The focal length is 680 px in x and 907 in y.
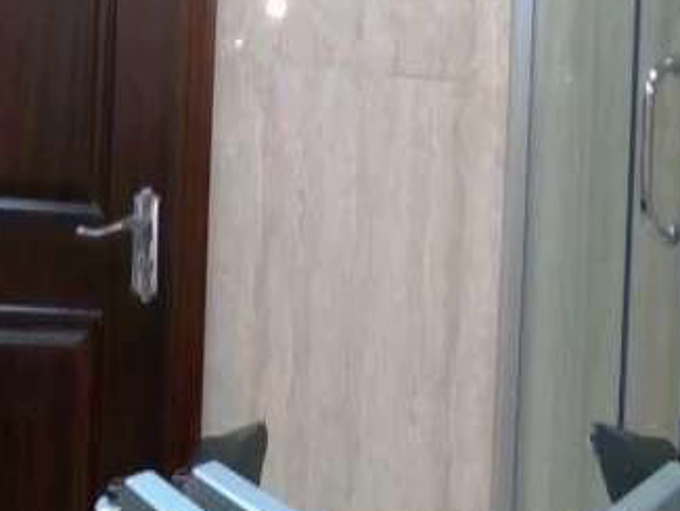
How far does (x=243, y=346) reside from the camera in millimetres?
1150

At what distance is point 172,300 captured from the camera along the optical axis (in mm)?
1126

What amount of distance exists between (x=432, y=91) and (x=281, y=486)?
56.7cm

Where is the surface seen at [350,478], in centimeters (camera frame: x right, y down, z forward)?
(2.2, 28.4, 117.4)

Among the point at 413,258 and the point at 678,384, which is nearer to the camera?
the point at 678,384

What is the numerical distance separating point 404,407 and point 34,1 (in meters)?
0.83

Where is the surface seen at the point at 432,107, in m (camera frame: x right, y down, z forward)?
(0.163, -0.194, 1.169)

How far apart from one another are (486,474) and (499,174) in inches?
15.71

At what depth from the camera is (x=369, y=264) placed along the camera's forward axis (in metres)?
1.17

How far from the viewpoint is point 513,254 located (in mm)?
1161

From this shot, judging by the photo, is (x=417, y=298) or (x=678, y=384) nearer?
(x=678, y=384)

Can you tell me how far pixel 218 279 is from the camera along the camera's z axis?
1143 mm

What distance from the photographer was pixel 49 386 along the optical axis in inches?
48.05

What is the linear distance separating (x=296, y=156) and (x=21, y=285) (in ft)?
1.65

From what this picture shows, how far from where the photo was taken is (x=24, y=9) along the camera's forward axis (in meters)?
1.20

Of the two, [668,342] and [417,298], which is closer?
[668,342]

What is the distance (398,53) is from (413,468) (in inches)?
21.25

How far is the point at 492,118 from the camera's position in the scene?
3.872 feet

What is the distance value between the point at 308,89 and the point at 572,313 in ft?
1.74

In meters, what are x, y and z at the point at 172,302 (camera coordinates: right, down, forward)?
(-0.266, 0.055, 1.125)

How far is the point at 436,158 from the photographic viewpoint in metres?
1.17
